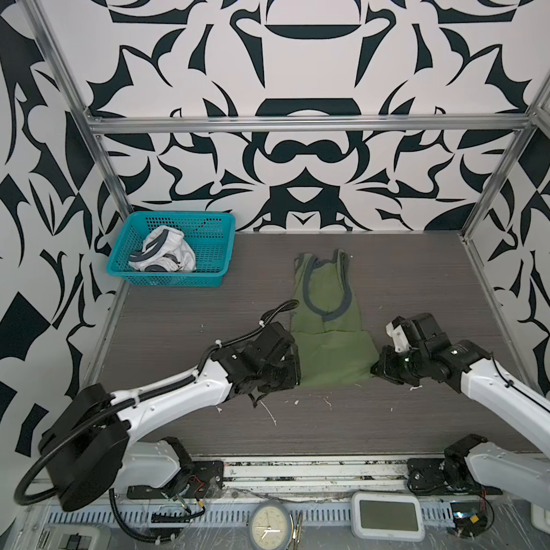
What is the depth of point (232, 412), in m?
0.850
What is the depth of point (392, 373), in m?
0.729
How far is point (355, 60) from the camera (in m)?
0.851
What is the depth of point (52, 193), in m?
0.842
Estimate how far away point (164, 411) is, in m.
0.474
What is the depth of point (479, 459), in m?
0.621
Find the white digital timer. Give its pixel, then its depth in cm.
(374, 516), 67.3 cm
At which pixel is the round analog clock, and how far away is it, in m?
(270, 522), 0.669 m
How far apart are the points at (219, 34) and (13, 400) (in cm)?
91.0
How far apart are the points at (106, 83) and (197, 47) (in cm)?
26.4
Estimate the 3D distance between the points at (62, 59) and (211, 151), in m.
0.403
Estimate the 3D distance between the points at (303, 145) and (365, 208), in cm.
32.7
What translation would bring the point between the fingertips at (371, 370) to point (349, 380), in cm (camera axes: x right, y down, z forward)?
-5.4, 2.3, -0.7
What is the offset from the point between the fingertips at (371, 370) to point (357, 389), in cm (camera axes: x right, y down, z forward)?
-2.3, 6.7, 5.7
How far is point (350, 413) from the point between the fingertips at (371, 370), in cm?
12.3
